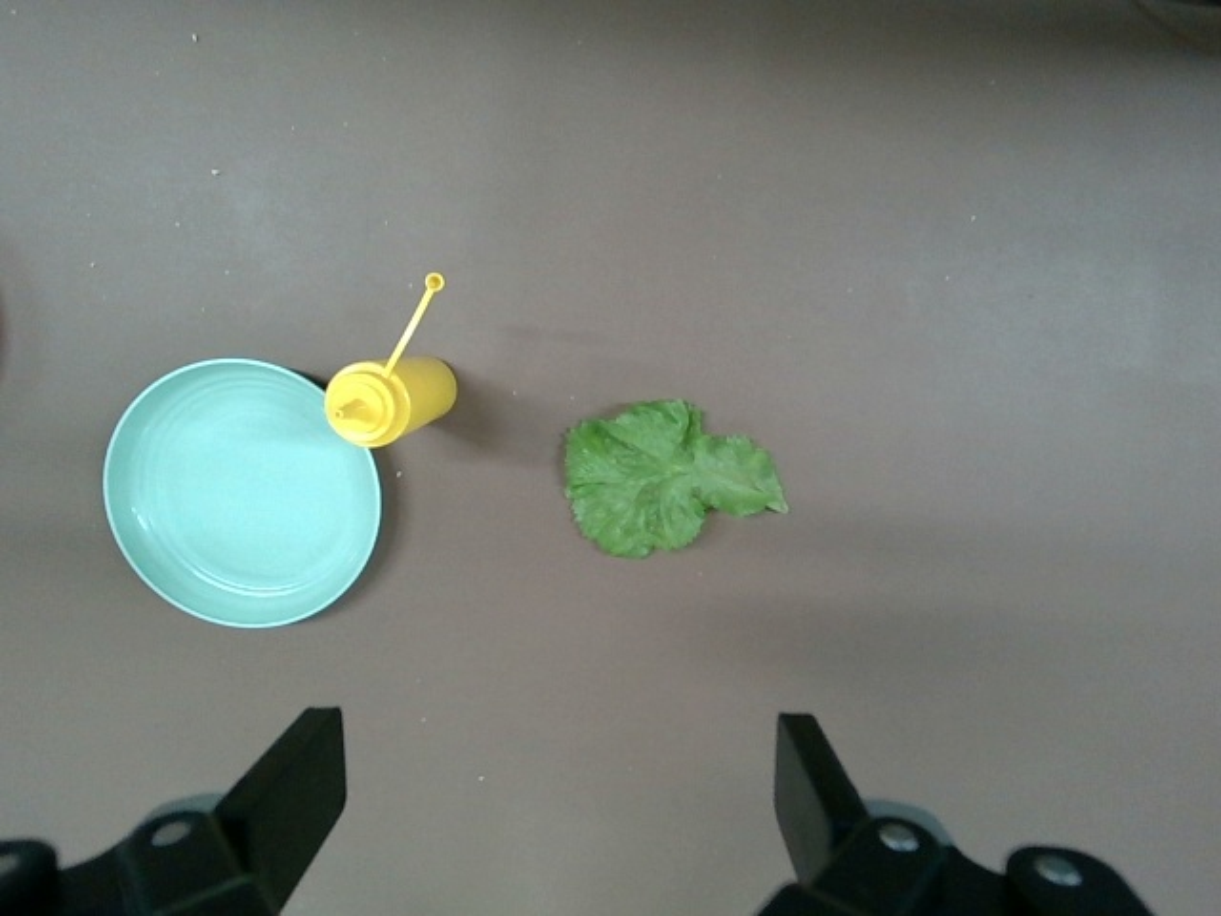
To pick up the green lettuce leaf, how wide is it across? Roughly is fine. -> 6 inches
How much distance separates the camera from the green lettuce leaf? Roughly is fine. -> 22 inches
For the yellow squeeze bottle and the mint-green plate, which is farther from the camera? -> the mint-green plate
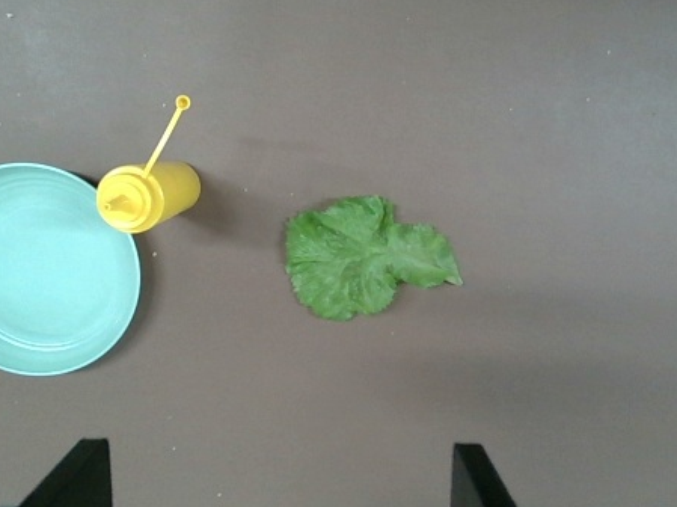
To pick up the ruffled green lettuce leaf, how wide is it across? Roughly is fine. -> 6 inches
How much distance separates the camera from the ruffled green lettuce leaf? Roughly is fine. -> 22 inches
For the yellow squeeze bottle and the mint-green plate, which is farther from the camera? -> the mint-green plate
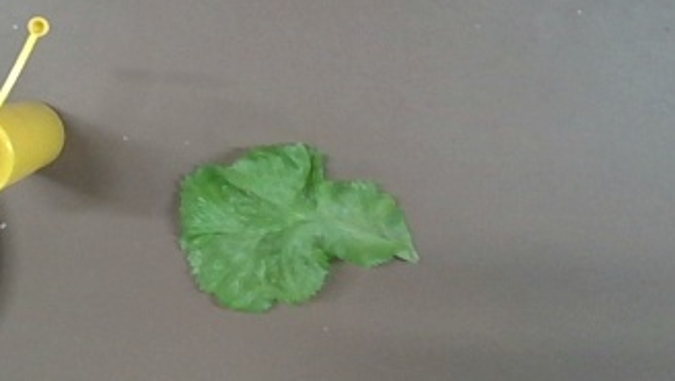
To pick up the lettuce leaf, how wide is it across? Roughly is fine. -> 6 inches
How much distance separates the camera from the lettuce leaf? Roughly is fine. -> 22 inches
